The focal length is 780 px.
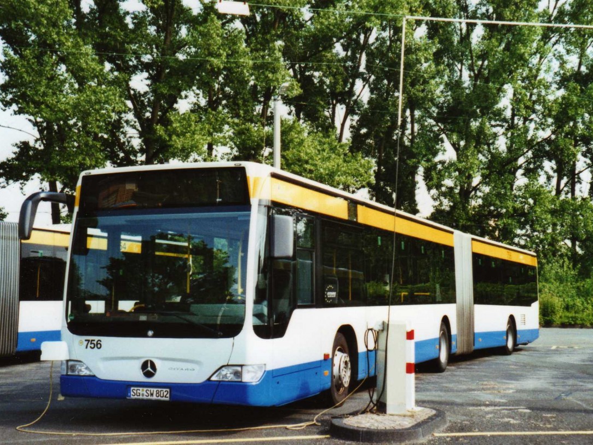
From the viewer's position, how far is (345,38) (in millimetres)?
35696

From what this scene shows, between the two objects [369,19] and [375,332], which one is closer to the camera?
[375,332]

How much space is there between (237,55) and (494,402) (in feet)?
69.5

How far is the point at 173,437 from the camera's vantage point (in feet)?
25.5

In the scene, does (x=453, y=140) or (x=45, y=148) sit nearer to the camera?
(x=45, y=148)

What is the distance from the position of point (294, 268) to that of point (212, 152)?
2101 cm

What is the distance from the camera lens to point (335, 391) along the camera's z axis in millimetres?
9806

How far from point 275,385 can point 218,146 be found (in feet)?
72.3

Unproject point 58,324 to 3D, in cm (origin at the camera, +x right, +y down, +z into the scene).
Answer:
(-525, 225, 1706)

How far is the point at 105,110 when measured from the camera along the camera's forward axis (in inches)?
1054

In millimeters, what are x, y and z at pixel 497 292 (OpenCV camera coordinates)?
(5014, 1751, 19379)

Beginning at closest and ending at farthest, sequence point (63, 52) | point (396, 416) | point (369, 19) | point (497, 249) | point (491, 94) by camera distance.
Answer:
point (396, 416) < point (497, 249) < point (63, 52) < point (369, 19) < point (491, 94)

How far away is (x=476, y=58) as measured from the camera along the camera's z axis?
134 feet

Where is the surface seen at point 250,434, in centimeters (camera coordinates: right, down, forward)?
(-47, 218, 794)

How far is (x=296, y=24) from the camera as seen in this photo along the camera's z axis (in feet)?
111

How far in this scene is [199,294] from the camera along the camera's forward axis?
26.0 ft

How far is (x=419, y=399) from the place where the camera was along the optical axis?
1066 cm

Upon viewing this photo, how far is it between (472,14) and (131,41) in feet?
64.0

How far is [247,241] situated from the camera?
26.1 ft

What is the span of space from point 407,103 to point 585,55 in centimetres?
1033

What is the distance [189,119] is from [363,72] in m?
14.0

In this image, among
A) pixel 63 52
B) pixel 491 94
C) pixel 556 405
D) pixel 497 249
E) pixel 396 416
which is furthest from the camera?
pixel 491 94

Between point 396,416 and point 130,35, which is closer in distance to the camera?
point 396,416
